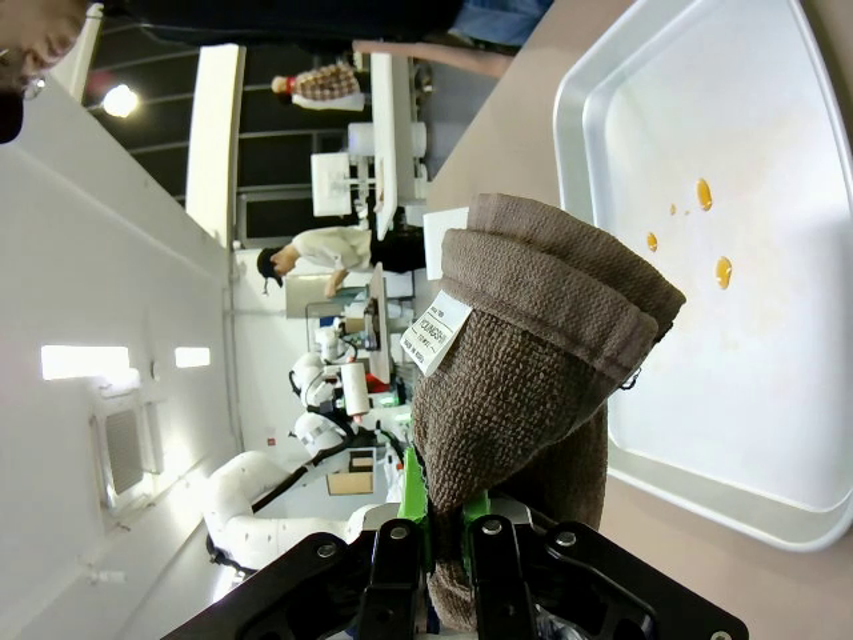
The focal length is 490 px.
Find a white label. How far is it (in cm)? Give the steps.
Location: (431, 336)
Opposite edges: (414, 360), (453, 299)
Size in pixels = √((453 − 414)² + (360 − 299)²) = 72 px
Physical size ≈ 1.9 cm
Depth = focal length × physical size / size in pixels = 490 × 1.9 / 72 = 12.9 cm
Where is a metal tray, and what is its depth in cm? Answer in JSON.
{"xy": [703, 90], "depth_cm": 26.0}
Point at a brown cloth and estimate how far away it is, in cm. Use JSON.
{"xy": [573, 310], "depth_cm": 10.5}
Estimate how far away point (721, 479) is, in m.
0.272
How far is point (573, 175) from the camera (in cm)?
42.5
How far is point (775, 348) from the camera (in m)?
0.229
